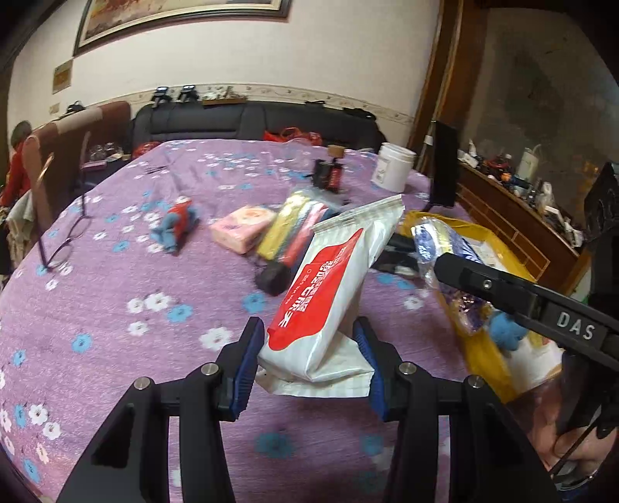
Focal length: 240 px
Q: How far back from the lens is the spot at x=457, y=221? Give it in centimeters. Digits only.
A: 38.1
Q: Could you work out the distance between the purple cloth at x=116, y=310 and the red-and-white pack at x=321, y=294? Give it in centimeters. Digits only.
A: 20.2
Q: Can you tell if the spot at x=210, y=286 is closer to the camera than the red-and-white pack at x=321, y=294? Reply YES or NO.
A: NO
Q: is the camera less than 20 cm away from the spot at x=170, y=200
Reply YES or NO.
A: NO
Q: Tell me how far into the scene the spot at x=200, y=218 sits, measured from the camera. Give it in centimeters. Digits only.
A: 30.9
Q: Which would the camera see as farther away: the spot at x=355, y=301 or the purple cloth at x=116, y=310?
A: purple cloth at x=116, y=310
